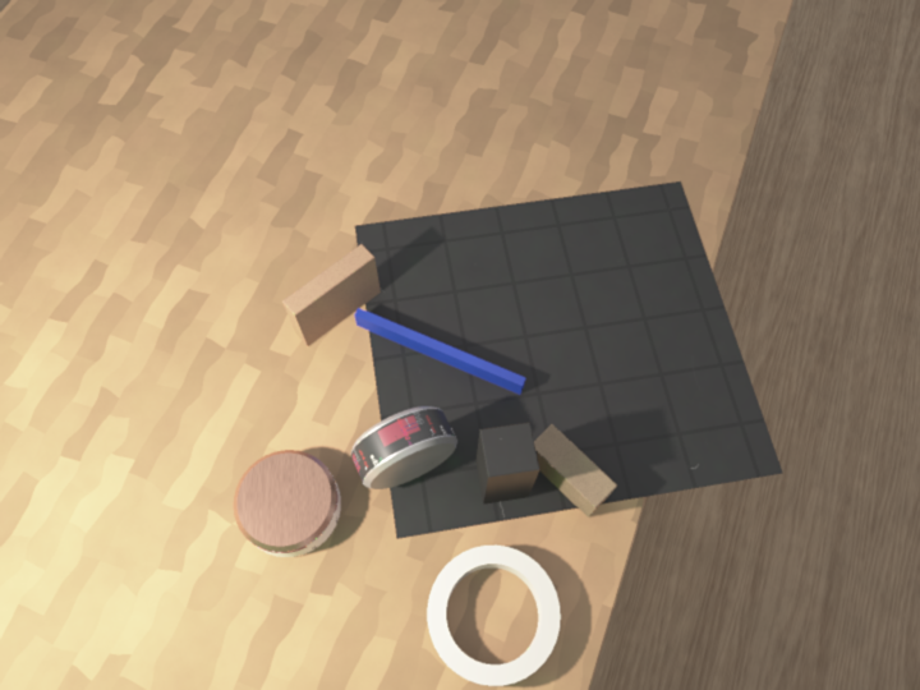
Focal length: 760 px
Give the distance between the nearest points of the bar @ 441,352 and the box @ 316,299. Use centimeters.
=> 0.9
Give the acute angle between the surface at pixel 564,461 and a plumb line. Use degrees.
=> 90
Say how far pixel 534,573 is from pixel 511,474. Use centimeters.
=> 9.6
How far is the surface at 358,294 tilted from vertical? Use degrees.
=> 0
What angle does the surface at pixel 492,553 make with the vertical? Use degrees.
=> 90
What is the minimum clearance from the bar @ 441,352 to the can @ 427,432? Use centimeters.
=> 6.1
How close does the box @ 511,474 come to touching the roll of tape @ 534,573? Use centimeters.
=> 3.9
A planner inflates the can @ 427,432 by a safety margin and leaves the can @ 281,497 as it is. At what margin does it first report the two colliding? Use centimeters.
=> 2.2
